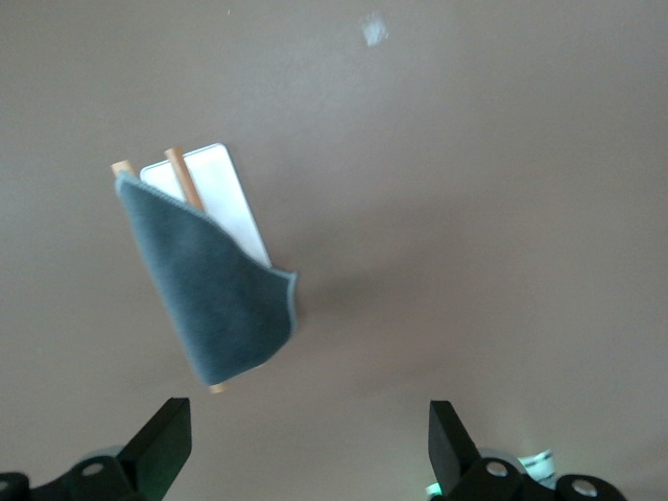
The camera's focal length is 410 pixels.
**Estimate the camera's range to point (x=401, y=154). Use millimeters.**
About 497 mm

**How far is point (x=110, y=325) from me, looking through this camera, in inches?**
About 20.7 in

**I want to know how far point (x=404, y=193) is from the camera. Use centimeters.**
About 50.9 cm

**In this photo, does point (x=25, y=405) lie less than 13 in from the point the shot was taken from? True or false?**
False

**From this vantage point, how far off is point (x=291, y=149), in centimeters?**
About 48.8 cm

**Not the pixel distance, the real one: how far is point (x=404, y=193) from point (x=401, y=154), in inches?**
About 1.9 in

